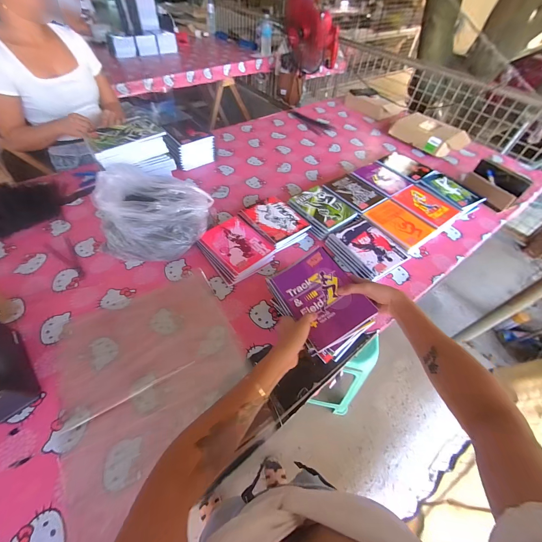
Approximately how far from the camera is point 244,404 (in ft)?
1.272

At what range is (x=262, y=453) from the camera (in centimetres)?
122.7

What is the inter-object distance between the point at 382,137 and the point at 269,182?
78.5 cm

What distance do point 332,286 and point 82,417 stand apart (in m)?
0.597

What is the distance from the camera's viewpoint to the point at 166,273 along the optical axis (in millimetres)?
770

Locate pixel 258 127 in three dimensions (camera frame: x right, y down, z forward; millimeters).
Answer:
(-70, -795, 1394)

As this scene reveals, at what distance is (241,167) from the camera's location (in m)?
1.145

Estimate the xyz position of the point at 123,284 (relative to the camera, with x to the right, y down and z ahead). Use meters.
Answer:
(-0.431, 0.038, 0.742)

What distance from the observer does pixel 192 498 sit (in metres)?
0.307

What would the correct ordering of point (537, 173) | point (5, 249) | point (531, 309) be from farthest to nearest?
point (531, 309) → point (537, 173) → point (5, 249)

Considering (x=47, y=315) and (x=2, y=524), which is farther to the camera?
(x=47, y=315)

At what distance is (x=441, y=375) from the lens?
1.306ft

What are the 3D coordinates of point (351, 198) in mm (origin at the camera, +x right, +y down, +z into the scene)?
(306, -276, 953)

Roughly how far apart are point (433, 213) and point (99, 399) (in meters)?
1.147

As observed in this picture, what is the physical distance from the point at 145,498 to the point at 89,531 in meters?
0.280

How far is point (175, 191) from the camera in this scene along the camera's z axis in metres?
0.697

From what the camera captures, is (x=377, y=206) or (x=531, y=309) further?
(x=531, y=309)

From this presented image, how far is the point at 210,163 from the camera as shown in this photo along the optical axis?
3.796 feet

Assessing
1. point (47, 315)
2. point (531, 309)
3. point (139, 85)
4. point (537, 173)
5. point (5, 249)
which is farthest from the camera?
point (139, 85)

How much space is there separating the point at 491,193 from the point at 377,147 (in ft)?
1.817

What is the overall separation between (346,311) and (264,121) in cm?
131.8

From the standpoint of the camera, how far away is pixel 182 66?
203.9 cm

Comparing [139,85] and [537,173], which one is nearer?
[537,173]
